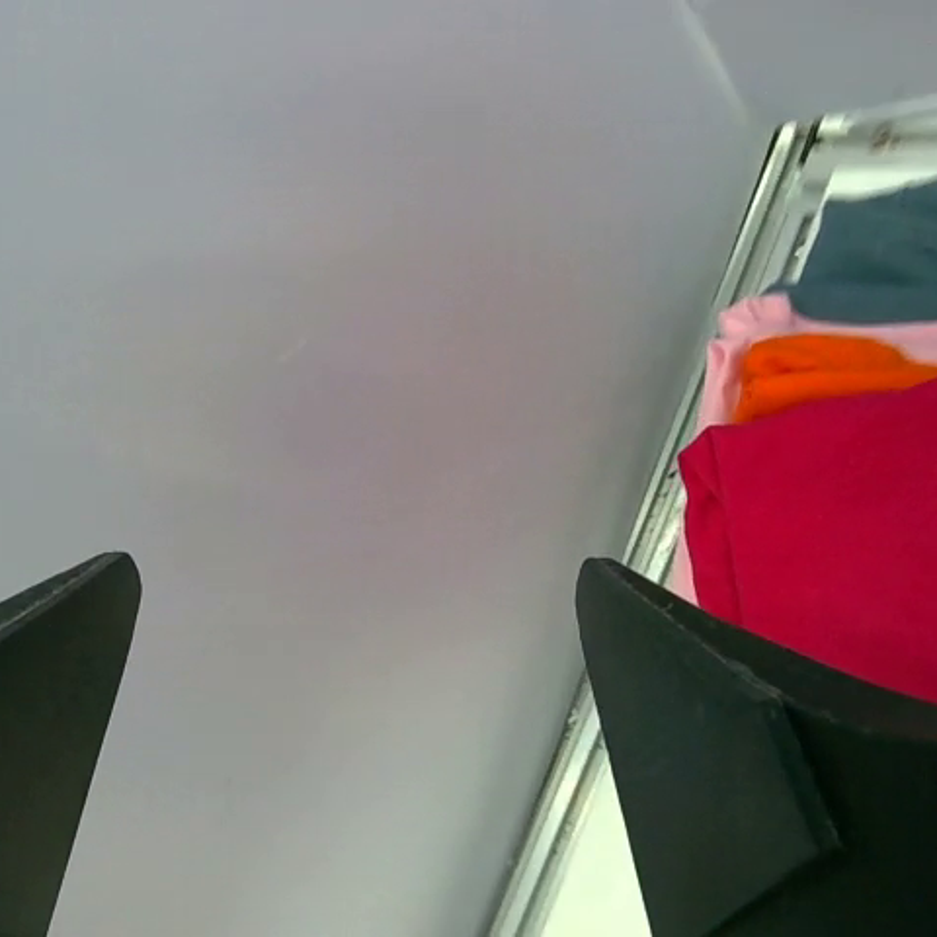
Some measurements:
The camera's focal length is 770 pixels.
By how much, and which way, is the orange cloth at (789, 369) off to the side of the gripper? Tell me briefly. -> I'd say 18.1 cm to the right.
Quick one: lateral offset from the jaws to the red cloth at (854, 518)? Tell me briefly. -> About 18.7 cm to the right, I think.
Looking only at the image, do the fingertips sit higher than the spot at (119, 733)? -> Yes.
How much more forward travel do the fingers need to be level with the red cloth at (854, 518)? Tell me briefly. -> Looks like 9.4 cm.
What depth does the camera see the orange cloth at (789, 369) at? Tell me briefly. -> That's 32.9 cm.
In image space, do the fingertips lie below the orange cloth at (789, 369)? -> Yes.
